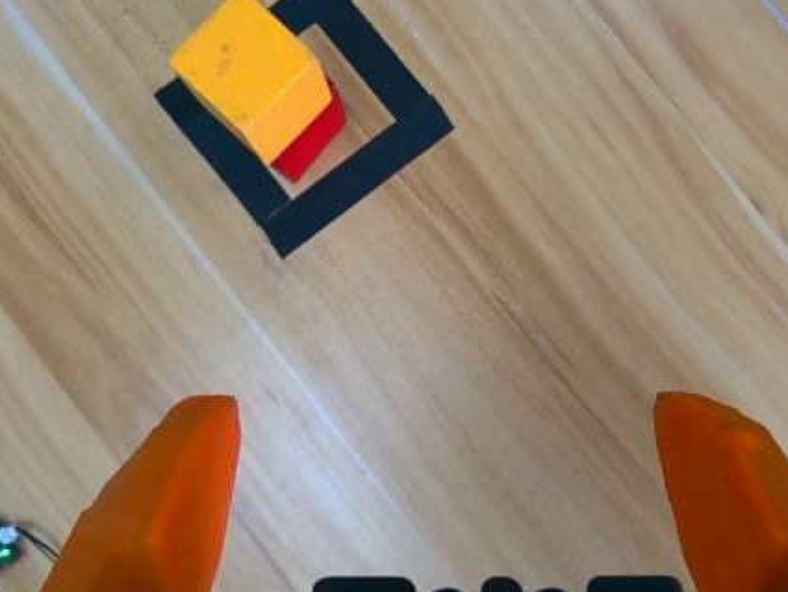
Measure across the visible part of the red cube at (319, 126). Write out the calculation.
Physical size: about 4.2 cm
Opposite edges: (287, 177), (338, 97)
Apparent size = sqrt((338 - 287)^2 + (177 - 97)^2) = 95 px
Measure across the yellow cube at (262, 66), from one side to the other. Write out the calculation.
Physical size: about 4.0 cm
Opposite edges: (217, 114), (293, 35)
Apparent size = sqrt((293 - 217)^2 + (114 - 35)^2) = 110 px
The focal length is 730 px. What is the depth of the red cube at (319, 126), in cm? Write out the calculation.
Distance from the camera = focal length * physical size / apparent size = 730 * 4.2 / 95 = 32.3 cm
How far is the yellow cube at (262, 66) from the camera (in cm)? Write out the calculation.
Distance from the camera = focal length * physical size / apparent size = 730 * 4.0 / 110 = 26.5 cm
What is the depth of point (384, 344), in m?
0.339
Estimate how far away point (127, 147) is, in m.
0.345
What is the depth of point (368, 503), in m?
0.337
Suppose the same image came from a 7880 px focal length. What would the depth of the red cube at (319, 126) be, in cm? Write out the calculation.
Distance from the camera = focal length * physical size / apparent size = 7880 * 4.2 / 95 = 348.4 cm
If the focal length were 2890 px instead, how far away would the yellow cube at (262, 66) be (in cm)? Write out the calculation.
Distance from the camera = focal length * physical size / apparent size = 2890 * 4.0 / 110 = 105.1 cm
